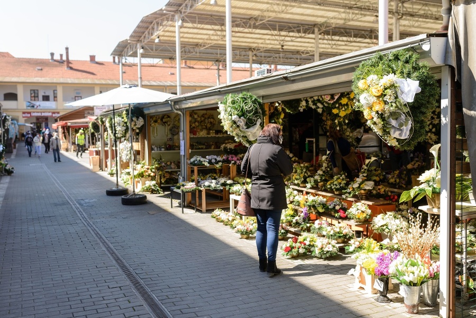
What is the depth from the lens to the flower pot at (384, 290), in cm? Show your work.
Opposite edges: (383, 277), (383, 303)
Real span parallel to the image plane ≈ 27.0 cm
Apparent span = 303 - 277 = 26 px
Focal length ≈ 460 px
Depth = focal length · real span / apparent span = 460 · 27.0 / 26 = 477.7 cm
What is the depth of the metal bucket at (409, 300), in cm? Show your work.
Opposite edges: (410, 286), (410, 313)
Real span parallel to the image plane ≈ 26.8 cm
Apparent span = 313 - 286 = 27 px
Depth = focal length · real span / apparent span = 460 · 26.8 / 27 = 456.6 cm
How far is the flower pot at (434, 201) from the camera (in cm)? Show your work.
Opposite edges: (433, 193), (433, 208)
Real span parallel to the image plane ≈ 15.5 cm
Apparent span = 208 - 193 = 15 px
Depth = focal length · real span / apparent span = 460 · 15.5 / 15 = 475.3 cm
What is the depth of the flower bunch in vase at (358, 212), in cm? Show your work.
Opposite edges: (346, 212), (371, 212)
Real span parallel to the image plane ≈ 36.7 cm
Apparent span = 371 - 346 = 25 px
Depth = focal length · real span / apparent span = 460 · 36.7 / 25 = 675.3 cm
